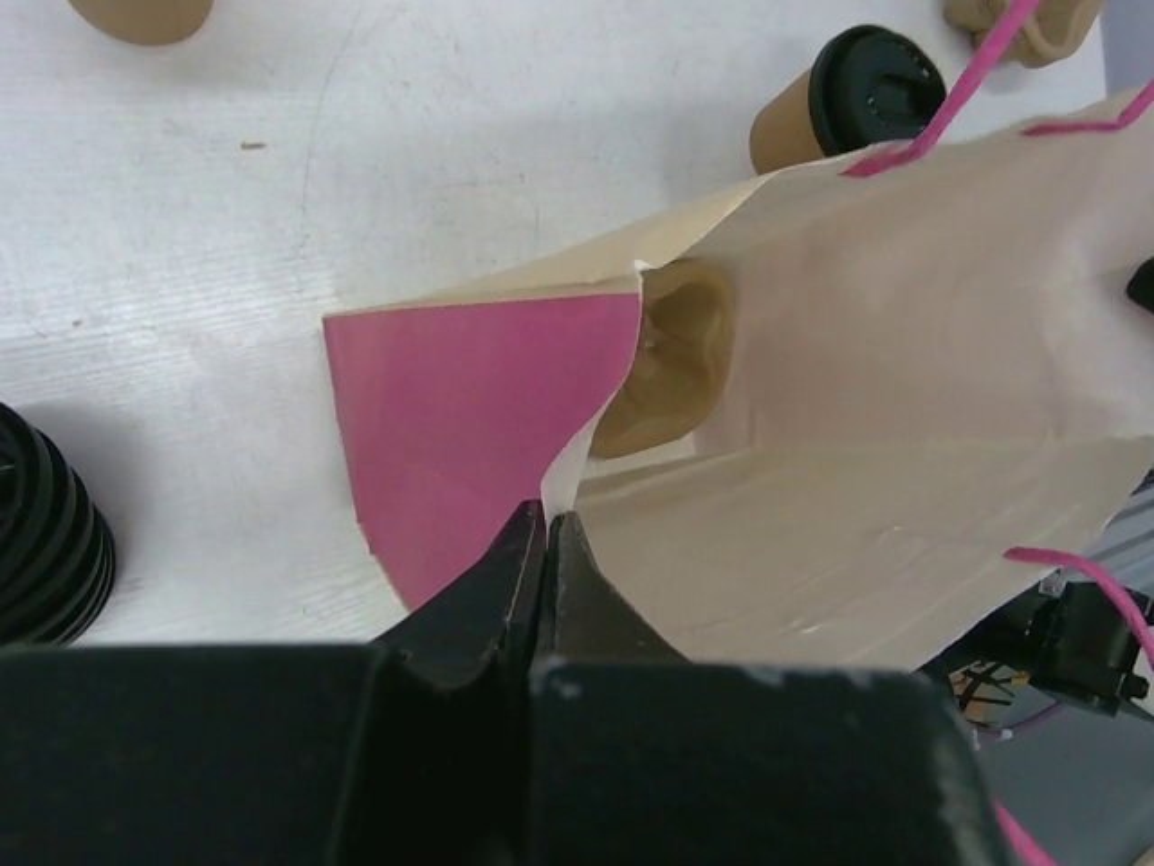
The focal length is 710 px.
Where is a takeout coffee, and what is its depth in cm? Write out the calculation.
Location: (871, 89)
Edge pixels: (759, 112), (936, 70)
Apparent size = √((936 - 759)² + (112 - 70)²) = 182 px
Actual size ≈ 10.4 cm
Depth = focal length × actual size / apparent size = 710 × 10.4 / 182 = 40.6 cm
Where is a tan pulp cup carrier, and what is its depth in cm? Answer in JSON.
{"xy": [1055, 31], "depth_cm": 51.8}
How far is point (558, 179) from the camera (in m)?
0.43
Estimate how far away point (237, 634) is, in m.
0.37
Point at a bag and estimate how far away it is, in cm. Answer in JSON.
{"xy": [927, 323], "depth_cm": 30.4}
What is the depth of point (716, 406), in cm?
41.2
